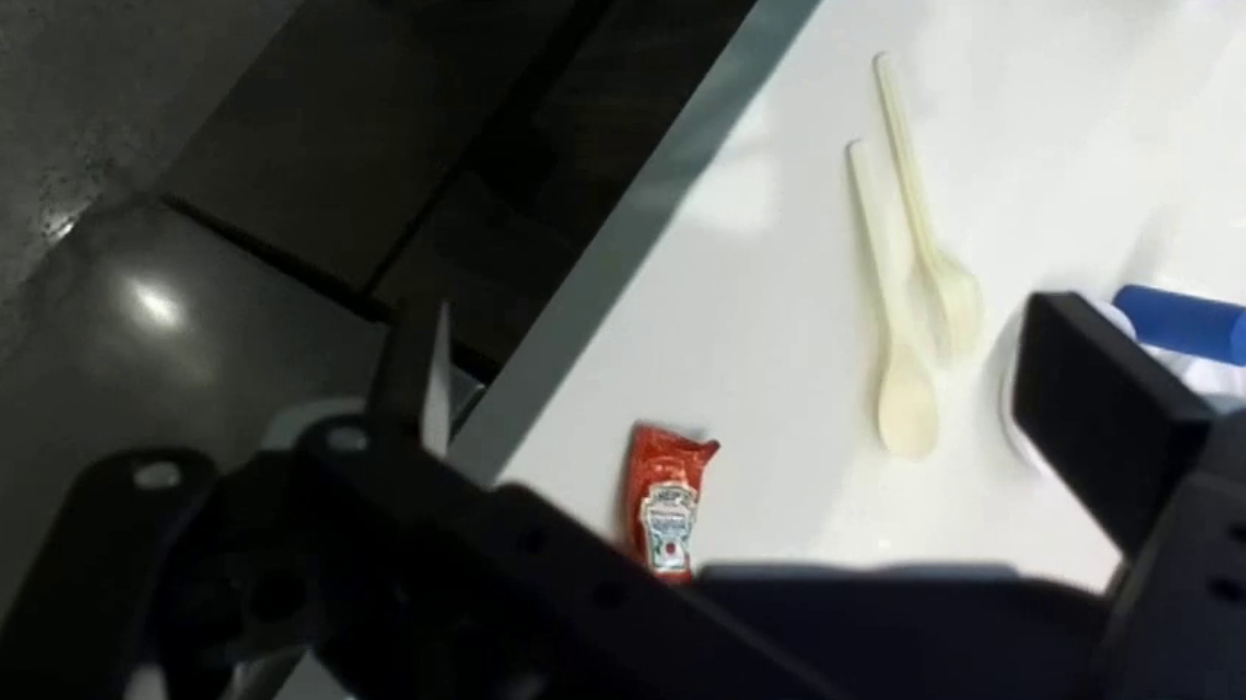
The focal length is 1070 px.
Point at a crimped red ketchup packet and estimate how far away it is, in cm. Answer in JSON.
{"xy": [667, 499], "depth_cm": 40.6}
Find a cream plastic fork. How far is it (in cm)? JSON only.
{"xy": [921, 209], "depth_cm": 46.4}
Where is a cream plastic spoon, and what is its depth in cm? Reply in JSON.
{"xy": [906, 410], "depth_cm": 47.3}
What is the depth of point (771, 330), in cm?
43.5
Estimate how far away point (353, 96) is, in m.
0.779
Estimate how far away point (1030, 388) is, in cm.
15.8
